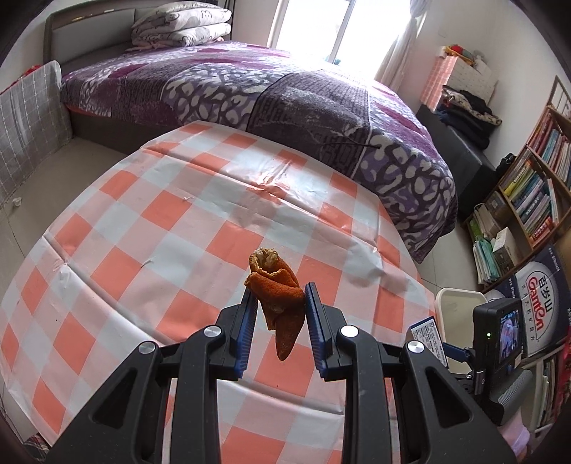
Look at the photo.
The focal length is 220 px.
Measured in 3D, the distance from the orange peel seen at (276, 296) to the checked table seen at (150, 228) is twenty-three centimetres.
Measured from the camera, the orange peel seen at (276, 296) is ten centimetres away.
The front-to-back separation from the checked table seen at (150, 228) back to the purple blanket seen at (285, 89) is twenty centimetres.
The surface at (355, 65) has a depth from the camera of one hundred seventy-five centimetres.
